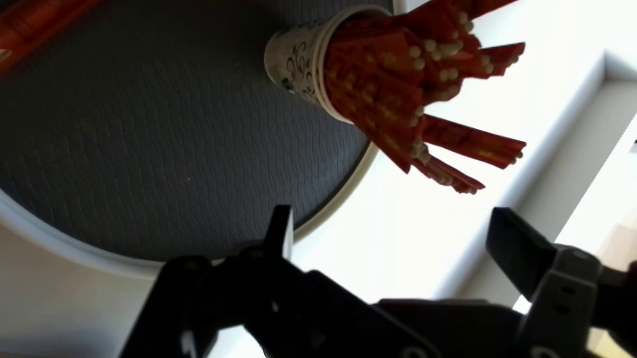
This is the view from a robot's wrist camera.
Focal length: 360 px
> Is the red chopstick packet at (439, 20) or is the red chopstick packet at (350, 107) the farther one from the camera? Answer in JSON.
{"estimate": "red chopstick packet at (350, 107)"}
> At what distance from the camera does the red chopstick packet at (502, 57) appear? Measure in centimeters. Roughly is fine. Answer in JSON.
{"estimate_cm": 19}
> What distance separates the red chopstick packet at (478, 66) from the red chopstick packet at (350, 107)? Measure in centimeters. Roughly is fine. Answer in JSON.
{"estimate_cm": 8}
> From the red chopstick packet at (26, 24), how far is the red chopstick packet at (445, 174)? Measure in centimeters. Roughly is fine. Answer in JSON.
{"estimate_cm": 29}
